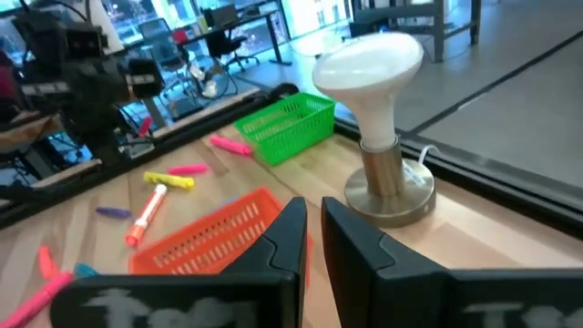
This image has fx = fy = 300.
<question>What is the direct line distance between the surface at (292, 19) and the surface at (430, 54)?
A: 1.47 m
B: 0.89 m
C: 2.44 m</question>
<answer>C</answer>
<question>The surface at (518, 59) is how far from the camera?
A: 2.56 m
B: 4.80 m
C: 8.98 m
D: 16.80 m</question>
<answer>A</answer>
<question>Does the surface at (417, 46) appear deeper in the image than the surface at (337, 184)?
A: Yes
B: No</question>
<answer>B</answer>
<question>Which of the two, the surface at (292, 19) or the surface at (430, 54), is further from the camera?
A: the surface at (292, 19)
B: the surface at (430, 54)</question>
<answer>A</answer>
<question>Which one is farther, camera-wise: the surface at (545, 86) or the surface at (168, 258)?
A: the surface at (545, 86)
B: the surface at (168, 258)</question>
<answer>A</answer>
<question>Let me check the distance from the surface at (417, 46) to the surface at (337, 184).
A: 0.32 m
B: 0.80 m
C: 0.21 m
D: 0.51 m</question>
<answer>C</answer>
